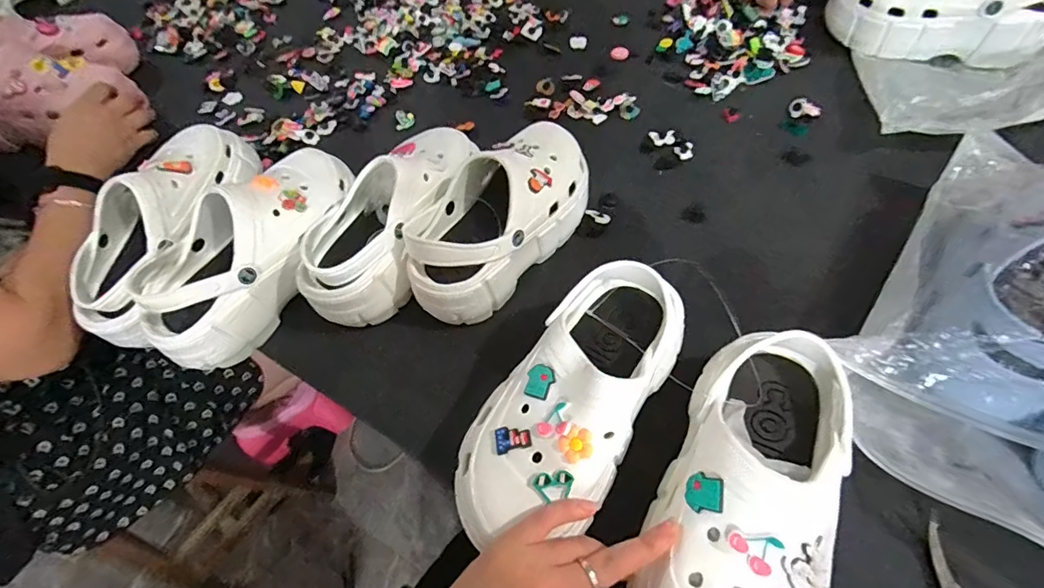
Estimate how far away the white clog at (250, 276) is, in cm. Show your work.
Edges: (322, 151), (173, 362)
True size ≈ 26.6 cm
Size in the image = √((322 - 173)² + (362 - 151)²) = 258 px
Focal length ≈ 470 px
Depth = focal length × true size / size in the image = 470 × 26.6 / 258 = 48.5 cm
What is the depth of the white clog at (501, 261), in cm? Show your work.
Edges: (577, 140), (417, 301)
True size ≈ 23.0 cm
Size in the image = √((577 - 417)² + (301 - 140)²) = 227 px
Depth = focal length × true size / size in the image = 470 × 23.0 / 227 = 47.6 cm
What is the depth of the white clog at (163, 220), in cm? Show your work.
Edges: (213, 125), (87, 331)
True size ≈ 26.2 cm
Size in the image = √((213 - 87)² + (331 - 125)²) = 241 px
Depth = focal length × true size / size in the image = 470 × 26.2 / 241 = 51.1 cm
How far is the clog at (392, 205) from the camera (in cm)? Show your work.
Edges: (437, 127), (344, 326)
True size ≈ 22.3 cm
Size in the image = √((437 - 344)² + (326 - 127)²) = 220 px
Depth = focal length × true size / size in the image = 470 × 22.3 / 220 = 47.6 cm
